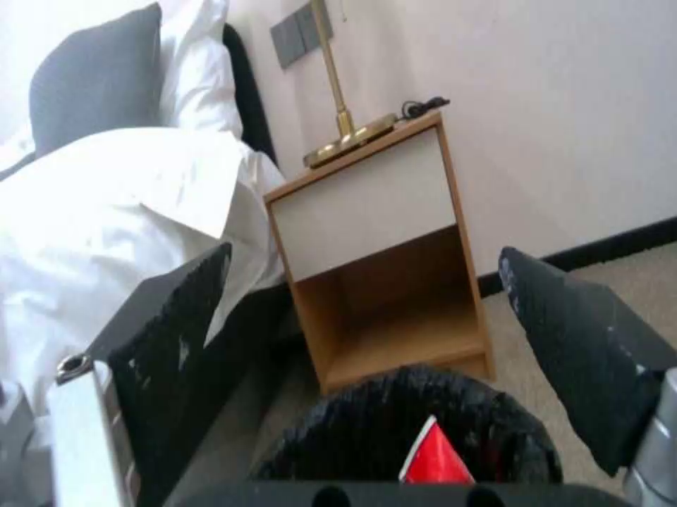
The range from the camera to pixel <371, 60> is 95.0 centimetres.
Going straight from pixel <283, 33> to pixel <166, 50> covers 31.8 centimetres.
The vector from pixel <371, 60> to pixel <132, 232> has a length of 71.3 centimetres.
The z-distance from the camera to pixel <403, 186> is 67.9 centimetres.
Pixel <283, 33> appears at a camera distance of 99.1 centimetres.
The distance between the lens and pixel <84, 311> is 39.1 centimetres.
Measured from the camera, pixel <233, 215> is 59.9 centimetres away.
